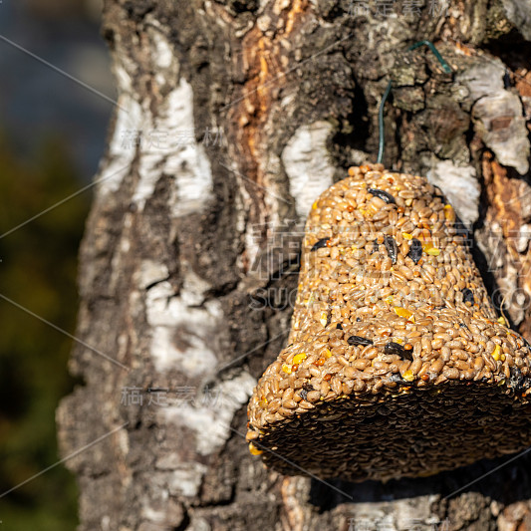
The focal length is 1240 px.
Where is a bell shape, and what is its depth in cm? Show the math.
Position in the image: (394, 347)
Edges: (370, 167), (411, 475)
Apparent size = √((411 − 370)² + (475 − 167)²) = 311 px
Physical size ≈ 10.7 cm
Distance from the camera = focal length × physical size ÷ apparent size = 1240 × 10.7 ÷ 311 = 42.7 cm
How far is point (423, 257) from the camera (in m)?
0.437
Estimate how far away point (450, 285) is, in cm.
43.7
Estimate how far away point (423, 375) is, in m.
0.389
